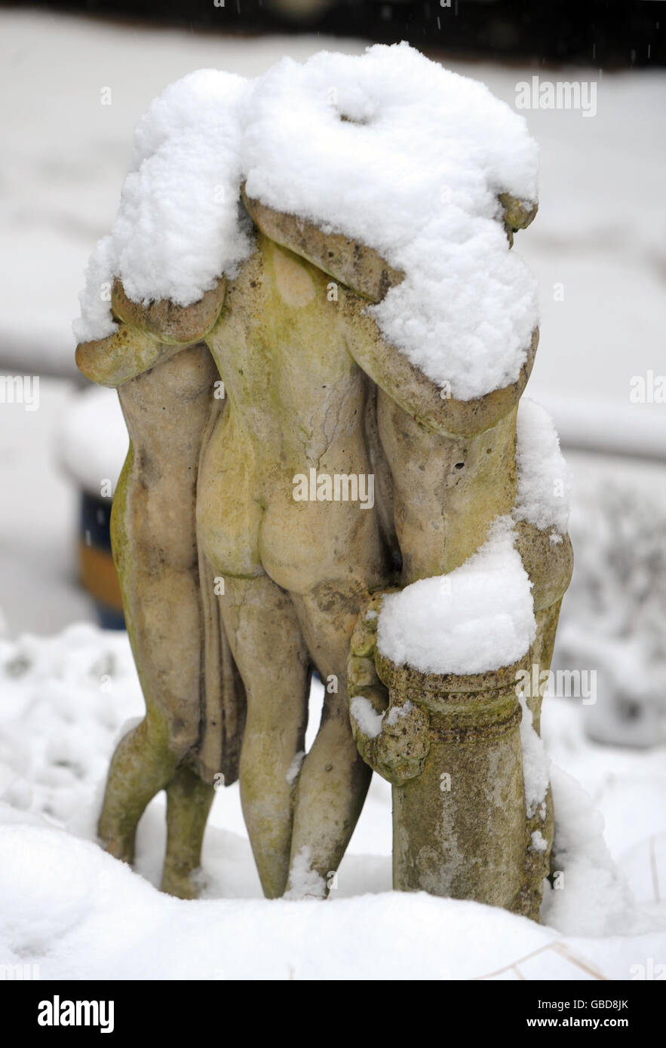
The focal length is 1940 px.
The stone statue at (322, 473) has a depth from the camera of 161 cm.
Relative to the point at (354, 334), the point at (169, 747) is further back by 27 cm.
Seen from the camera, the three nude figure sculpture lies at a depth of 163 cm.
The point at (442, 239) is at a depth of 150 cm.
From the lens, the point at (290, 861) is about 174 cm away.
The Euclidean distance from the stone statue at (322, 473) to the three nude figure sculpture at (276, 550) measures 8 cm.
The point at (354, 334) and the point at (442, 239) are 10 cm apart.
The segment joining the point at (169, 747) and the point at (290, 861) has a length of 16 cm.
